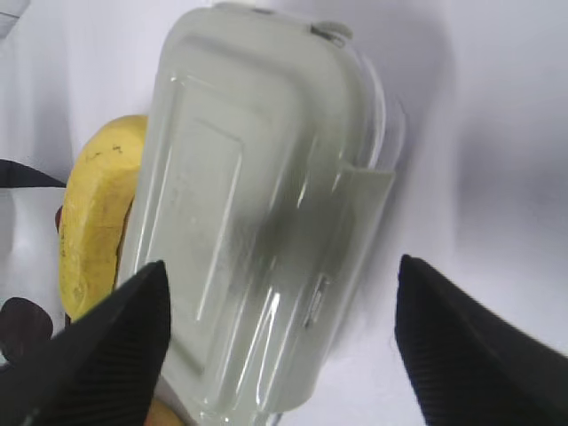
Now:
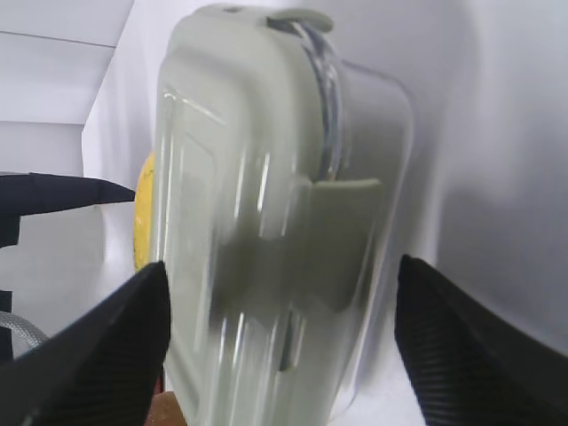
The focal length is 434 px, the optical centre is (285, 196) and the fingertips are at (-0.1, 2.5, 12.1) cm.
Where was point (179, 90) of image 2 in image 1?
[193, 76]
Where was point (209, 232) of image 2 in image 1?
[231, 210]
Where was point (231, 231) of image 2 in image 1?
[266, 208]
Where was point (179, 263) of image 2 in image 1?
[177, 240]
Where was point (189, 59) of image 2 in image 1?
[208, 49]
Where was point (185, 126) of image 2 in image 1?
[196, 112]
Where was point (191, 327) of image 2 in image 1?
[195, 300]
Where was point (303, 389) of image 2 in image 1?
[311, 347]
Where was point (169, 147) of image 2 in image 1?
[170, 131]
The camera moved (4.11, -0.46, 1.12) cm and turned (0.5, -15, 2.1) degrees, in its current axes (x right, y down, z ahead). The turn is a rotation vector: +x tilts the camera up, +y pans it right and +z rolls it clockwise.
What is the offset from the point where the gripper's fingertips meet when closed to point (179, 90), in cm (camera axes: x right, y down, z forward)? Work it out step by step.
Match in image 1: (193, 76)
Lens distortion: small
With the camera's turn undone = (193, 76) rotated by (-0.5, 15, -2.1) degrees = (304, 84)
Disparity in x = 304 − 179 = 125 px
Pixels from centre = 304 − 285 = 19 px
Depth = (focal length × move right − pixels from centre × move ahead) / disparity = (434 × 4.11 − 19 × 1.12) / 125 = (1783.74 − 21.28) / 125 = 1762.46 / 125 = 14.1 cm
Right of the camera = (x − centre x) × depth / focal length = (179 − 285) × 14.1 / 434 = -3.4 cm
Down from the camera = (y − centre y) × depth / focal length = (90 − 196) × 14.1 / 434 = -3.4 cm
From the fingertips = (right, down, depth) − fingertips = (-3.4, -3.4, 14.1) − (-0.1, 2.5, 12.1) = (-3.3, -5.9, 2.0) cm
Between the fingers? no
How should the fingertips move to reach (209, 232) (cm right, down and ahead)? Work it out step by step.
Match in image 1: (231, 210)
Lens distortion: small
With the camera's turn undone = (231, 210) rotated by (-0.5, 15, -2.1) degrees = (346, 214)
Disparity in x = 346 − 209 = 137 px
Pixels from centre = 346 − 285 = 61 px
Depth = (focal length × move right − pixels from centre × move ahead) / disparity = (434 × 4.11 − 61 × 1.12) / 137 = (1783.74 − 68.32) / 137 = 1715.42 / 137 = 12.5 cm
Right of the camera = (x − centre x) × depth / focal length = (209 − 285) × 12.5 / 434 = -2.2 cm
Down from the camera = (y − centre y) × depth / focal length = (232 − 196) × 12.5 / 434 = 1.0 cm
From the fingertips = (right, down, depth) − fingertips = (-2.2, 1.0, 12.5) − (-0.1, 2.5, 12.1) = (-2.1, -1.5, 0.4) cm
Between the fingers? maybe
